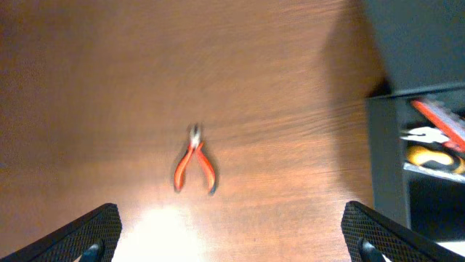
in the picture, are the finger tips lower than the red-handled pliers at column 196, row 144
Yes.

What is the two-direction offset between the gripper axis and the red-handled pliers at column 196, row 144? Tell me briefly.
The gripper should go 2 inches left and 4 inches down.

